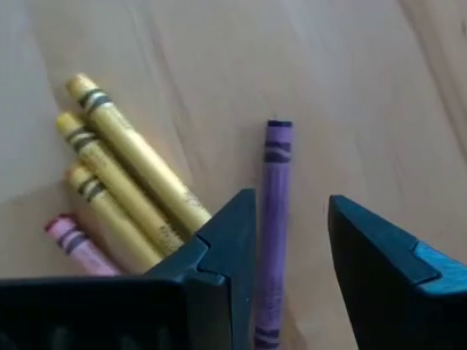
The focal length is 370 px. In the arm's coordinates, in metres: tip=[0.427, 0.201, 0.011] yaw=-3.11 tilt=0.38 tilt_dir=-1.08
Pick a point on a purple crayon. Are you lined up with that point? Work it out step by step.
Purple crayon: at (274, 223)
Where the gripper would land: (306, 200)
Error right in the picture ≈ -0.010 m
Error up in the picture ≈ -0.007 m
Picture right, in the arm's axes = (cos(yaw), sin(yaw)) = (cos(-3.11), sin(-3.11)) = (-1.000, -0.032)
Picture up, in the arm's axes = (-sin(yaw), cos(yaw)) = (0.032, -1.000)
Move = error right * picture right + error up * picture up = -0.010 * (-1.000, -0.032) + (-0.007) * (0.032, -1.000) = (0.010, 0.007) m
New position = tip + move = (0.427, 0.201) + (0.010, 0.007) = (0.437, 0.208) m
Distance to move = sqrt(0.010^2 + 0.007^2) = 0.012 m
Lined up (within 0.02 m)? 0.012 < 0.02, so yes
